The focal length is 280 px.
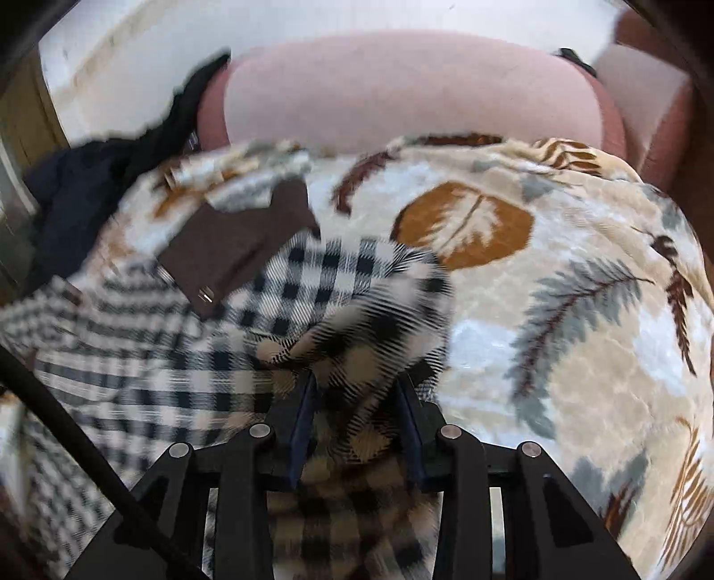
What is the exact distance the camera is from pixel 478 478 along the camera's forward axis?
55mm

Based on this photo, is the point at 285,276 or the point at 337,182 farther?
the point at 337,182

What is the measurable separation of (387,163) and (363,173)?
1.50 inches

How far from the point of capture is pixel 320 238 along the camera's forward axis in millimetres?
194

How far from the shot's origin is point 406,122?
32.2 centimetres

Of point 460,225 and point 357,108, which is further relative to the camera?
point 357,108

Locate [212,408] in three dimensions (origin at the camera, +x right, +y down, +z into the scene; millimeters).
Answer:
(-80, 58, 134)

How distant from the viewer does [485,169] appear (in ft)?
0.87

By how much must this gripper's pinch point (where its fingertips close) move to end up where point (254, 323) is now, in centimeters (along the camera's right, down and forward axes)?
(-7.1, -2.5, 5.7)

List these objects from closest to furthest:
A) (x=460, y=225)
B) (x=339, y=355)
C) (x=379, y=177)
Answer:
1. (x=339, y=355)
2. (x=460, y=225)
3. (x=379, y=177)

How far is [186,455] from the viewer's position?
60mm

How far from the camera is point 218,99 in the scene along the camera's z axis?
326 millimetres

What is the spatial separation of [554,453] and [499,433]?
43 millimetres

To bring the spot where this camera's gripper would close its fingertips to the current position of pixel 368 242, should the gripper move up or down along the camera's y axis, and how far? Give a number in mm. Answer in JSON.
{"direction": "up", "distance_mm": 82}

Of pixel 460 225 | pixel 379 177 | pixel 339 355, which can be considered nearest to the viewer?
pixel 339 355

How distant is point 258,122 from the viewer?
34.5 centimetres

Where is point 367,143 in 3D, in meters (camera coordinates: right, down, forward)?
(0.022, -0.241, 0.355)

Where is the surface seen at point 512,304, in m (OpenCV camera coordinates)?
(0.118, -0.002, 0.178)

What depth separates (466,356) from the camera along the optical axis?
0.539 feet

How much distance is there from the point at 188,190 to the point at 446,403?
43.5cm

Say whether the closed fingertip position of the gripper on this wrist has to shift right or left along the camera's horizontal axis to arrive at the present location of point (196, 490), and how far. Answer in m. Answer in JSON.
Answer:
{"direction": "left", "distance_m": 0.045}

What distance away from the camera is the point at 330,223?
0.823 ft

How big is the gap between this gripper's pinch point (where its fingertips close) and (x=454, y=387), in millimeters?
67

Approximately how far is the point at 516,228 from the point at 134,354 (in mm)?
361

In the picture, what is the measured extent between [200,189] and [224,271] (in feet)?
0.78

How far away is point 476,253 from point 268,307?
0.561ft
